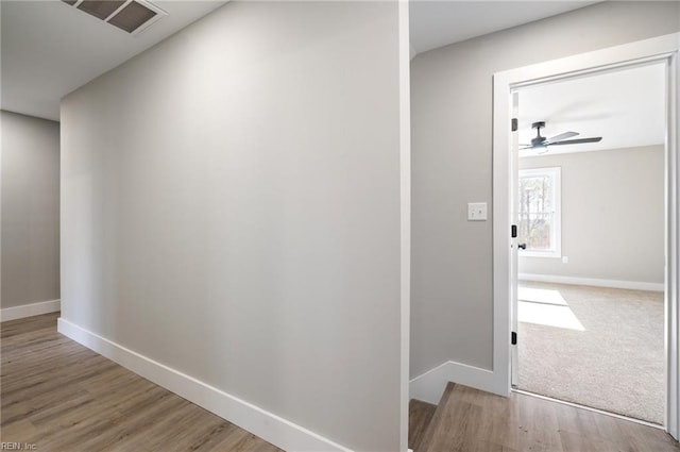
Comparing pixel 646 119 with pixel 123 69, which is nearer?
pixel 123 69

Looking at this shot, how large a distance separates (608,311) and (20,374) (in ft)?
21.3

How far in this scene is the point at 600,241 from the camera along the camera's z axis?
217 inches

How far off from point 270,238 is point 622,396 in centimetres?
262

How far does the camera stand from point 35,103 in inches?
135

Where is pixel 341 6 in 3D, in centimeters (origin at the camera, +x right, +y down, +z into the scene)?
(1, -106, 144)

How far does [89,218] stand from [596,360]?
4884 mm

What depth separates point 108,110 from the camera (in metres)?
2.71

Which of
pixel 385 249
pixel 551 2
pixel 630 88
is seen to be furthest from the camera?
pixel 630 88

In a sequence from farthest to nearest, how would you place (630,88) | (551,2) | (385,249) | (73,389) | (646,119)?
1. (646,119)
2. (630,88)
3. (73,389)
4. (551,2)
5. (385,249)

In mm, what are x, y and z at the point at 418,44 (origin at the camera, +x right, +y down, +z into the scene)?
(575, -1338, 2193)

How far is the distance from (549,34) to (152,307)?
338 centimetres

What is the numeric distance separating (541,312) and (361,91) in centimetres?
420

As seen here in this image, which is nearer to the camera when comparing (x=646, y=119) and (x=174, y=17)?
(x=174, y=17)

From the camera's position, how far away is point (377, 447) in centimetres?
137

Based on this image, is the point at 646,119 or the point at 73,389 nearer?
the point at 73,389

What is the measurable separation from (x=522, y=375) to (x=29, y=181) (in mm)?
5919

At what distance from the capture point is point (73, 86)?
3.01 meters

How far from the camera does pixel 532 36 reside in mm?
1927

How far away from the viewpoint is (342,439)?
1462 mm

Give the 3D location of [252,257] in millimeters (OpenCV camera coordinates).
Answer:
(-519, 189, 1762)

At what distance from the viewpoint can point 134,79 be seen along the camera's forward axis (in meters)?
2.46

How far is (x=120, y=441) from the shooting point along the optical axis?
169 cm
